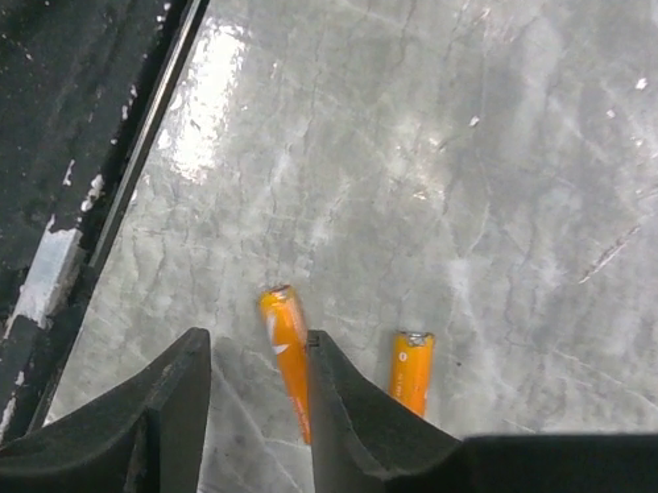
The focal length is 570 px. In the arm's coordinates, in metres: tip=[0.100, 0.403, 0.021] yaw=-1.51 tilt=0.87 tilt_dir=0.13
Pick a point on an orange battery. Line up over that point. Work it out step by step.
Orange battery: at (280, 307)
Spot straight below the gripper: (260, 339)
Offset right in the image ≈ 0.007 m
Offset up in the image ≈ 0.010 m
Image right, in the arm's axes = (cos(yaw), sin(yaw)) = (cos(-1.51), sin(-1.51)) = (0.061, -0.998)
Image up, in the arm's axes = (-sin(yaw), cos(yaw)) = (0.998, 0.061)
Move = offset right × image right + offset up × image up = 0.007 × (0.061, -0.998) + 0.010 × (0.998, 0.061) = (0.010, -0.006) m
New position = tip + move = (0.100, 0.403) + (0.010, -0.006) = (0.110, 0.397) m
Distance to move = √(0.010² + (-0.006)²) = 0.012 m
Lined up already (within 0.02 m)? 0.012 < 0.02, so yes
